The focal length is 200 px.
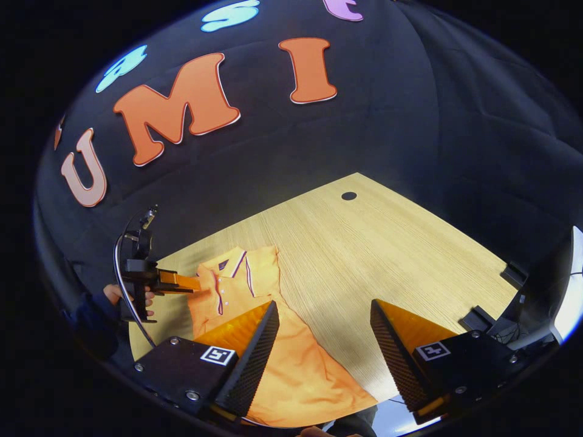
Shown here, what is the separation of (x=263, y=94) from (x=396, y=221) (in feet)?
1.819

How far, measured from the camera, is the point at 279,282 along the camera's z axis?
423 millimetres

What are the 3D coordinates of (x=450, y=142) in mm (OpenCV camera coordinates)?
(543, -317, 467)

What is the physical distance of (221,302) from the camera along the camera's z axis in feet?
1.323

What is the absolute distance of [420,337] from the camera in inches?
2.73

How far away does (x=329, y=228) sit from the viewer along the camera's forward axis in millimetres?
530

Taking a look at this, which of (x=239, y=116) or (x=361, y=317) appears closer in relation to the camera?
(x=361, y=317)

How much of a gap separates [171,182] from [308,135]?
47.0 cm

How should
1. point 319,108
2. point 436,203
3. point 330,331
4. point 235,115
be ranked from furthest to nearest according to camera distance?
point 436,203
point 319,108
point 235,115
point 330,331

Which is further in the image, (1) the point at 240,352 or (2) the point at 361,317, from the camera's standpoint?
(2) the point at 361,317

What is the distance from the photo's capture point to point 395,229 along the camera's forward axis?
0.445 metres

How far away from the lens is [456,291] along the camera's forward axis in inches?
9.66

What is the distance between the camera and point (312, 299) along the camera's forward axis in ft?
1.177

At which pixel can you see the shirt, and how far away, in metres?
(292, 364), 0.243 metres

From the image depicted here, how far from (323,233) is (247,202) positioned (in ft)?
0.999

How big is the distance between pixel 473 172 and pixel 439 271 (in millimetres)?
467

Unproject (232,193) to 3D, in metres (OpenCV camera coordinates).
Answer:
(-0.197, -0.095, 0.628)

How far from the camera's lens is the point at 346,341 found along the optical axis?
0.853ft
